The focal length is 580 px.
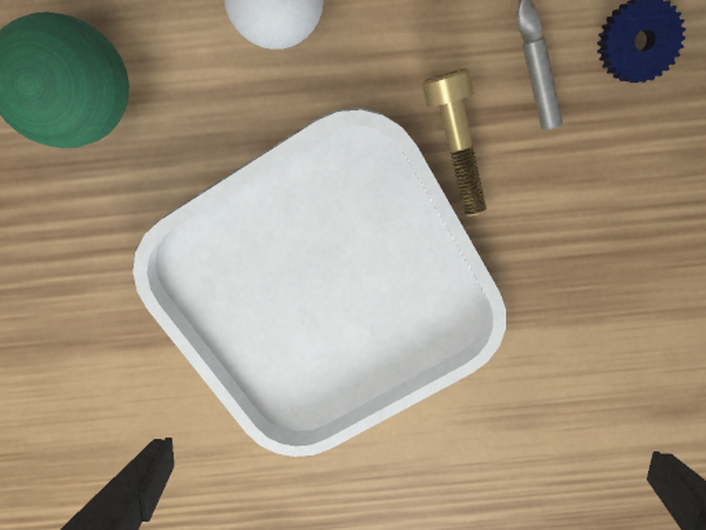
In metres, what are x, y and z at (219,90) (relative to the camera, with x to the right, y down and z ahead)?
(-0.065, -0.086, 0.285)

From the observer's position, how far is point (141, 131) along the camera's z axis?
29.0cm

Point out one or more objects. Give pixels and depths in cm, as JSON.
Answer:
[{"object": "ball", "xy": [59, 80], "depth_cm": 23.0}, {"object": "bolt", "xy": [458, 133], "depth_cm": 27.8}, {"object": "tray", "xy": [323, 285], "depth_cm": 31.6}, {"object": "gear", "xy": [655, 48], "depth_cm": 27.6}]

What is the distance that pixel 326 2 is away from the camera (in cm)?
27.3

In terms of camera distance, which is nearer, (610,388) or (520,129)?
(520,129)

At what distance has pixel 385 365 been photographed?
33.4 cm

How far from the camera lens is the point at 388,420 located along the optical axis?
34.9 cm

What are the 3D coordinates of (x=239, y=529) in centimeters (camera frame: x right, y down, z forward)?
(-7.3, 17.0, 37.3)

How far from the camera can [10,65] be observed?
22.7cm

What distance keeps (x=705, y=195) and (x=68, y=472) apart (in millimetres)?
400

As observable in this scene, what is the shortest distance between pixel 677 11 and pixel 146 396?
0.346 meters

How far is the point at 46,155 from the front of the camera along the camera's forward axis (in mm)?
293

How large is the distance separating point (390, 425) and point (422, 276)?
9.8 centimetres

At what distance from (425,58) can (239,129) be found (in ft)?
0.323

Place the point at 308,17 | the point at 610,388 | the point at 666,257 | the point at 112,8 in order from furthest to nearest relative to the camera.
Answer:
the point at 610,388
the point at 666,257
the point at 112,8
the point at 308,17

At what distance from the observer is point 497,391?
0.345m

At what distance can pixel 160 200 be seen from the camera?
0.302 m

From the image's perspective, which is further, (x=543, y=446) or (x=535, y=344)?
(x=543, y=446)
